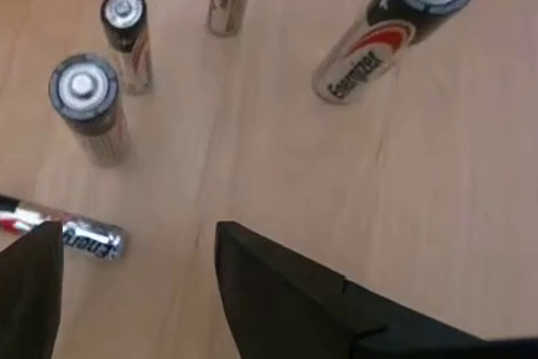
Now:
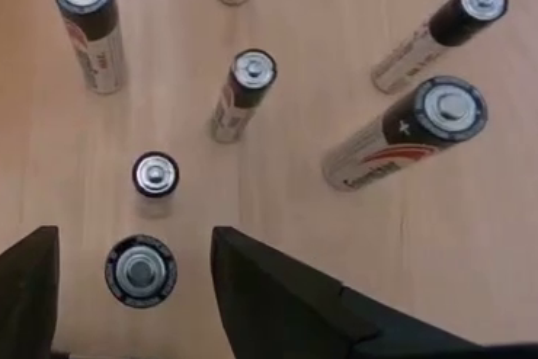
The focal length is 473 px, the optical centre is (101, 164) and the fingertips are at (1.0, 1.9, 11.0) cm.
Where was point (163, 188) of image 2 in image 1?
[129, 23]
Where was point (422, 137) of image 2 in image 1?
[399, 11]
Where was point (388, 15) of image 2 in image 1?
out of view
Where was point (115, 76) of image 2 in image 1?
out of view
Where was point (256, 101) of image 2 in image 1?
out of view
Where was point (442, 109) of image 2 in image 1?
out of view
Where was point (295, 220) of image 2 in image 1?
[274, 128]
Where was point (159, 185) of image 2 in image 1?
[125, 20]
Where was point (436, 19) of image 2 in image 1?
out of view
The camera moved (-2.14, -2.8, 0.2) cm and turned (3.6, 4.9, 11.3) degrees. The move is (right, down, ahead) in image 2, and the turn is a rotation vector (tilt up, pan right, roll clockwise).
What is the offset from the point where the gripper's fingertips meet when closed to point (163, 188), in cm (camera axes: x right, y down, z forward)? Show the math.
In image 1: (129, 23)
Lens distortion: small
Without the rotation = (129, 23) rotated by (-3.6, -4.9, -11.3) degrees = (64, 56)
Disparity in y = 56 - 188 = -132 px
Pixels from centre = 56 - 164 = -108 px
Depth = (focal length * move down - pixels from centre * move ahead) / disparity = (473 * (-2.8) - (-108) * 0.2) / (-132) = (-1324.4 - (-21.6)) / (-132) = -1302.8 / (-132) = 9.9 cm
Right of the camera = (x - centre x) * depth / focal length = (163 - 101) * 9.9 / 473 = 1.3 cm
Down from the camera = (y - centre y) * depth / focal length = (188 - 164) * 9.9 / 473 = 0.5 cm
From the fingertips = (right, down, depth) - fingertips = (1.3, 0.5, 9.9) - (1.0, 1.9, 11.0) = (0.3, -1.4, -1.1) cm
Between the fingers? maybe
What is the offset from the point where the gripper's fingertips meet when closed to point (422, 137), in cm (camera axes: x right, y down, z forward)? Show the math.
In image 1: (399, 11)
Lens distortion: small
Without the rotation = (399, 11) rotated by (-3.6, -4.9, -11.3) degrees = (310, 1)
Disparity in y = 1 - 137 = -136 px
Pixels from centre = 1 - 164 = -163 px
Depth = (focal length * move down - pixels from centre * move ahead) / disparity = (473 * (-2.8) - (-163) * 0.2) / (-136) = (-1324.4 - (-32.6)) / (-136) = -1291.8 / (-136) = 9.5 cm
Right of the camera = (x - centre x) * depth / focal length = (422 - 101) * 9.5 / 473 = 6.4 cm
Down from the camera = (y - centre y) * depth / focal length = (137 - 164) * 9.5 / 473 = -0.5 cm
From the fingertips = (right, down, depth) - fingertips = (6.4, -0.5, 9.5) - (1.0, 1.9, 11.0) = (5.4, -2.4, -1.5) cm
Between the fingers? no
